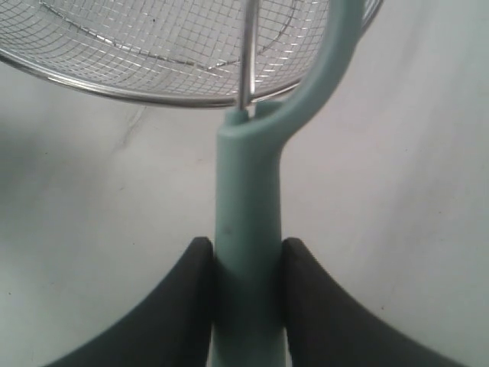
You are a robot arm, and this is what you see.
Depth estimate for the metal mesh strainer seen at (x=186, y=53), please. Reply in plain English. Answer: I'd estimate 26.1cm.
